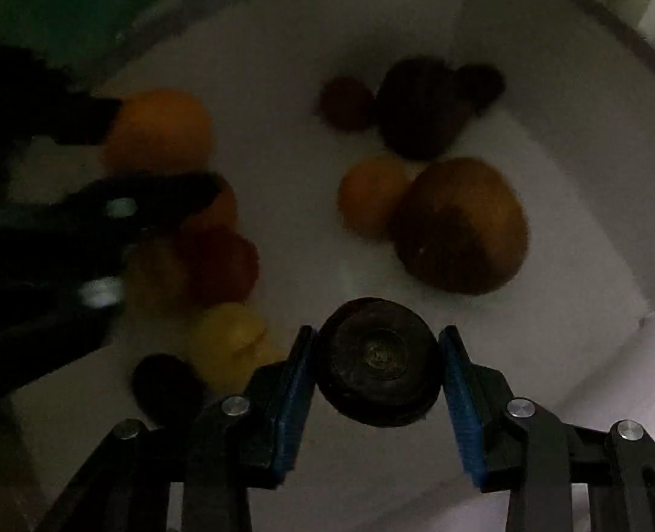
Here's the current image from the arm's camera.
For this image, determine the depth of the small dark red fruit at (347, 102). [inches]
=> 9
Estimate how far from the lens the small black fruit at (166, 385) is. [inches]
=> 7
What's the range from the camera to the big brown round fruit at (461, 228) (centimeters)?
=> 15
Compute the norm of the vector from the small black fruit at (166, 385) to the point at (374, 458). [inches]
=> 5
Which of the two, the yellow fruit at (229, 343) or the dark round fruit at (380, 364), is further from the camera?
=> yellow fruit
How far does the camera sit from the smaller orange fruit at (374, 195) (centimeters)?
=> 19
